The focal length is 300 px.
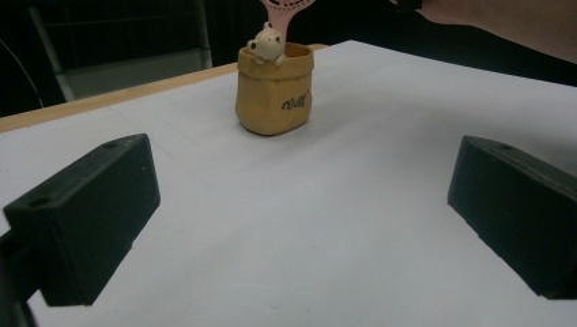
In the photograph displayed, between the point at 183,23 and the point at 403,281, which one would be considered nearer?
the point at 403,281

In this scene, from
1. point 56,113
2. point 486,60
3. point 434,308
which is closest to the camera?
point 434,308

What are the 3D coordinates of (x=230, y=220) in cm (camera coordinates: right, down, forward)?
(-4.2, 4.0, 21.1)

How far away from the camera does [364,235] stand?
0.203m

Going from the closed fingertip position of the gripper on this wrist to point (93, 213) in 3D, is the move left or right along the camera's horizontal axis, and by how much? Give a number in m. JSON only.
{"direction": "left", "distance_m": 0.047}

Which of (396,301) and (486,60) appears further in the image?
(486,60)

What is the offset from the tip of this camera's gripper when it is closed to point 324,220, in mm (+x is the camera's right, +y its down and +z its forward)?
(21, 45, 107)

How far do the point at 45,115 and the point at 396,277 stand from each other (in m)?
0.446

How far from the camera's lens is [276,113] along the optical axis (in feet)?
0.967

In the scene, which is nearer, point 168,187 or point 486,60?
point 168,187

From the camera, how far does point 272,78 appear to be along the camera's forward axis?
0.278 metres

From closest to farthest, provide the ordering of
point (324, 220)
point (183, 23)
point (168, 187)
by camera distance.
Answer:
1. point (324, 220)
2. point (168, 187)
3. point (183, 23)

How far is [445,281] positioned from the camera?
175 mm

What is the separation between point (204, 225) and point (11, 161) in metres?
0.200

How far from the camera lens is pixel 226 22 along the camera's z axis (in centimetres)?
185.2

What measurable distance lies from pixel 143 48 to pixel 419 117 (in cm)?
164.5

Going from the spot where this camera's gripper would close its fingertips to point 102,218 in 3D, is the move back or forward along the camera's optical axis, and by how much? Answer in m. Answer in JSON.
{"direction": "back", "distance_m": 0.042}

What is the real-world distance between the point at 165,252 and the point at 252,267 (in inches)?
2.23

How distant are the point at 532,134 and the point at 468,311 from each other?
0.914 feet

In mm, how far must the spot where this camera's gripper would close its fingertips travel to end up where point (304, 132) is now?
216

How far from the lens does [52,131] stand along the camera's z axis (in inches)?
12.03

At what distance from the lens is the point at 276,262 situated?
0.600 feet

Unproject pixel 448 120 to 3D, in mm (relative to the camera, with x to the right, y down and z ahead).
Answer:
(195, -53, 359)

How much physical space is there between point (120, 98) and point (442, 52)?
0.677m

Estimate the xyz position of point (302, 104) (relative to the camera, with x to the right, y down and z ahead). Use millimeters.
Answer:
(14, -63, 312)

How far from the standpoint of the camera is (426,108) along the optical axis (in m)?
0.389

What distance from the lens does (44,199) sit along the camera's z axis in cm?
5.6
